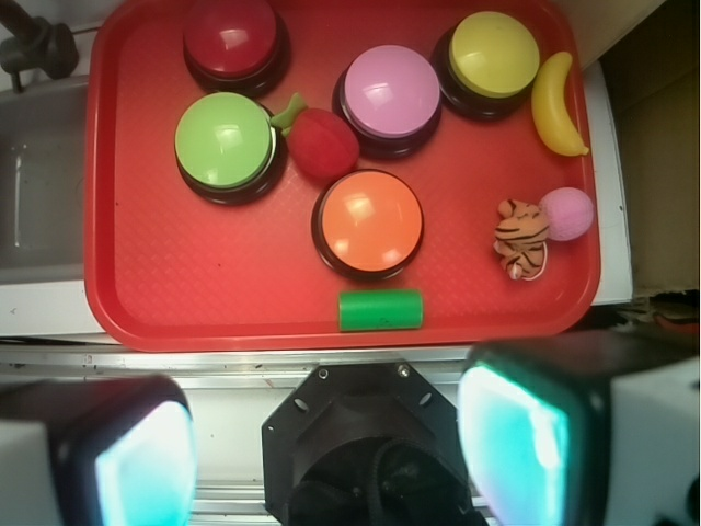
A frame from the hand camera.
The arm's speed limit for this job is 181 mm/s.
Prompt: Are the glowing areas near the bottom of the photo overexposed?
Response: Yes, they are very bright and washed out.

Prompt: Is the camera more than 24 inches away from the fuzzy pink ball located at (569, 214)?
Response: no

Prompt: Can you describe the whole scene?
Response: A tray holds several round push buttons in different colours, along with a few small toys and a green cylinder. Dark gripper parts with bright bluish-white glowing faces reach in from the bottom. Part of a grey basin shows on the left and a brown area on the right.

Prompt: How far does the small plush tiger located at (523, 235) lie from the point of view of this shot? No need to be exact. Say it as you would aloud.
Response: ten inches

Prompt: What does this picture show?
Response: It shows a top-down view of a tray of colourful buttons and small toys, with gripper parts at the bottom edge.

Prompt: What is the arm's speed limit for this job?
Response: 181 mm/s

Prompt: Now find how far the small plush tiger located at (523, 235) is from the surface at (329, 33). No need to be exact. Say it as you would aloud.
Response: nine inches

